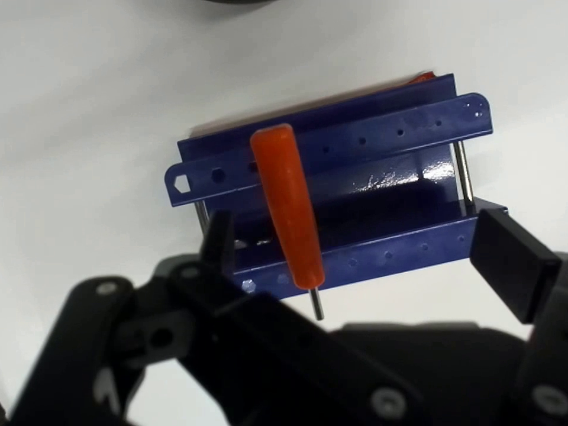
Pixel (483,158) — depth? (Unit: cm) Digits only.

32.4

What's the range from the camera to pixel (174,241)? (Unit: cm) Digits only.

35.0

Tell me whether pixel (518,215) is closer to the camera than pixel (60,381).

no

